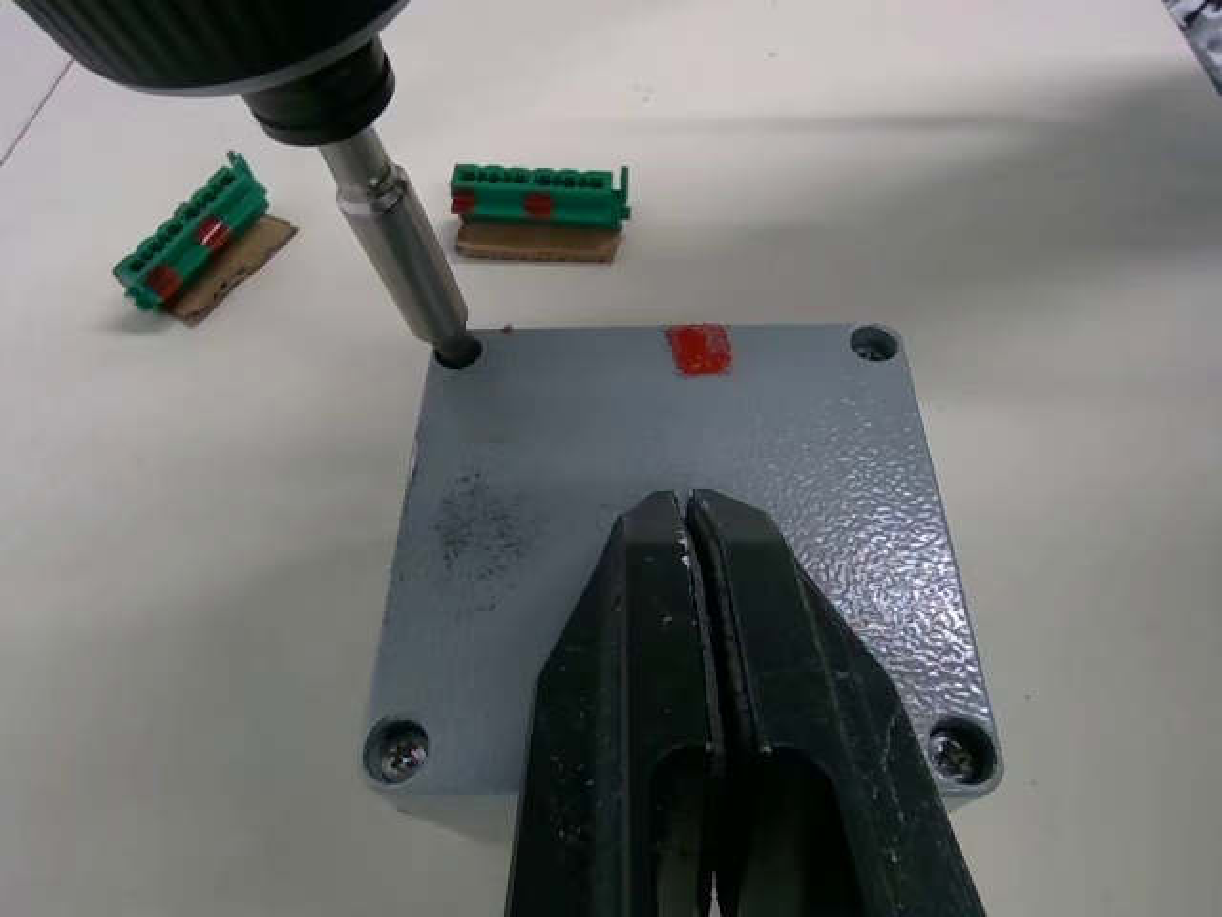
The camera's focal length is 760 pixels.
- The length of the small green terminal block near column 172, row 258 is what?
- Around 4.4 cm.
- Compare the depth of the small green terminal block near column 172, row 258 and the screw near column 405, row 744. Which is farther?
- The small green terminal block.
